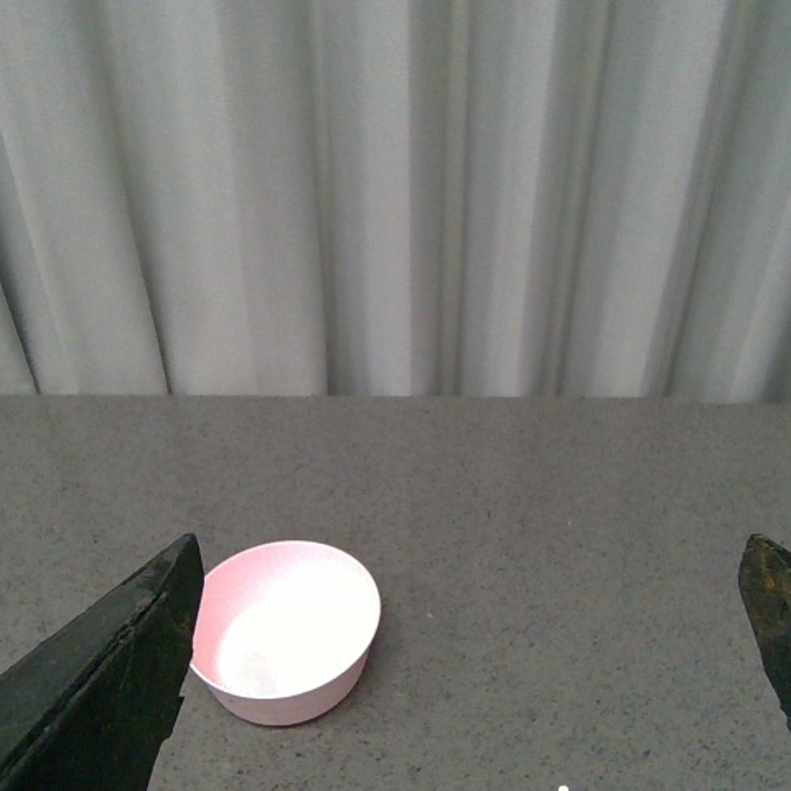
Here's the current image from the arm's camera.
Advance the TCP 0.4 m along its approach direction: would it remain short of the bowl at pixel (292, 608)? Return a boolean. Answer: False
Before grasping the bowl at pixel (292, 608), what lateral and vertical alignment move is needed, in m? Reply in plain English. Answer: The alignment correction needed for the bowl at pixel (292, 608) in the gripper's frame is 0.087 m left and 0.284 m down.
